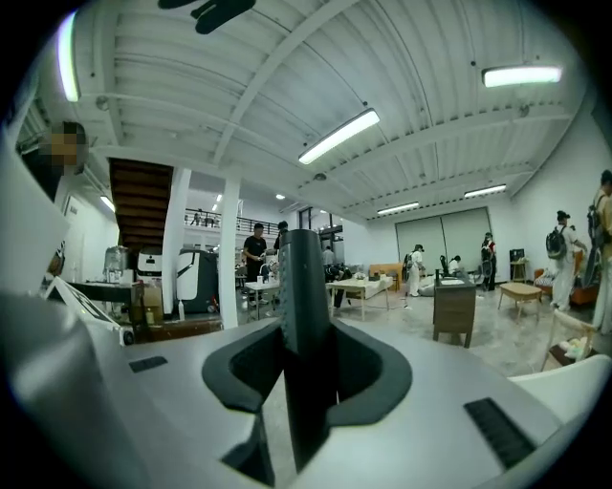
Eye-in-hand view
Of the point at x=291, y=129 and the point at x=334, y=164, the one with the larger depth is the point at x=334, y=164.
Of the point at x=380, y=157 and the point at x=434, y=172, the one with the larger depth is the point at x=434, y=172.
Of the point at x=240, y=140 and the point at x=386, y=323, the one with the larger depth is the point at x=386, y=323.
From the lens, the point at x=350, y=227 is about 5.69 m away.
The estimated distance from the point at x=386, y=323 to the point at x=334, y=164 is 3.04 m.
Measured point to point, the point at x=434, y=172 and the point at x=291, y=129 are 3.09 m apart.
